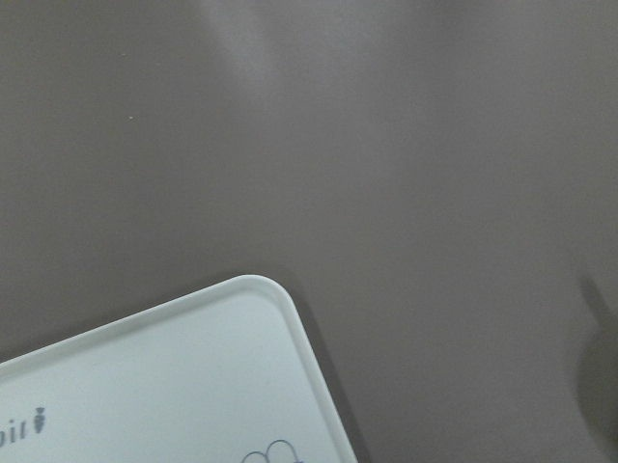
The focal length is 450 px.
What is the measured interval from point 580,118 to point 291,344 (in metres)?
0.343

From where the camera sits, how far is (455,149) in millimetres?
399

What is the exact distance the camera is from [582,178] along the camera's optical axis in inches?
16.15

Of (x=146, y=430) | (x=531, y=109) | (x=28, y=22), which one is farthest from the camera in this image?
(x=531, y=109)

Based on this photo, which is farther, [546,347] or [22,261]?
[546,347]

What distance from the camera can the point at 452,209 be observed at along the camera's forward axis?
38.6cm

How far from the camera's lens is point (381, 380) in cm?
34.8

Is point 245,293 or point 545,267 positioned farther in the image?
point 545,267

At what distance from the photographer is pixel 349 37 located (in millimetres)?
408

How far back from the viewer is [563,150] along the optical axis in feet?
1.357

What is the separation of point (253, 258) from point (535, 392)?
252 mm

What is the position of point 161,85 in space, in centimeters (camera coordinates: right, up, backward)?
(-12.3, 12.4, -37.5)

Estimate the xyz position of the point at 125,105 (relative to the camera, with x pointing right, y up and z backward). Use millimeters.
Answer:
(-151, 105, -367)

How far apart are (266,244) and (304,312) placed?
0.062 metres

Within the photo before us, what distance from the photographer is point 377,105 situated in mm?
397

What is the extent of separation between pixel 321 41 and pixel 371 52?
47 millimetres

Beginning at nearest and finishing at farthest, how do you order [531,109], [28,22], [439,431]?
[439,431], [28,22], [531,109]

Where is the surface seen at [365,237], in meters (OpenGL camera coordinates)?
(0.046, -0.003, -0.371)

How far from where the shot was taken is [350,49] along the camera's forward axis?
0.406 metres

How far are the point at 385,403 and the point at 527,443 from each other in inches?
4.69

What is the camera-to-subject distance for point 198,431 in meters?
0.322

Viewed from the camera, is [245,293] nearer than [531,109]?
Yes

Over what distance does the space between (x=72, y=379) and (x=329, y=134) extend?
0.273 m
